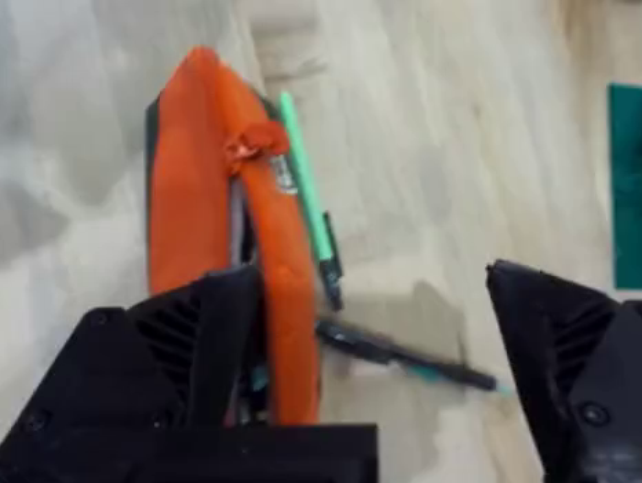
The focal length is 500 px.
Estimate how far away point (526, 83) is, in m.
0.375
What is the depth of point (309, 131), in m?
0.334
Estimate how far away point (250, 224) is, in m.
0.225
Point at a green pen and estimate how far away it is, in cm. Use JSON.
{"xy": [323, 239], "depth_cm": 32.2}
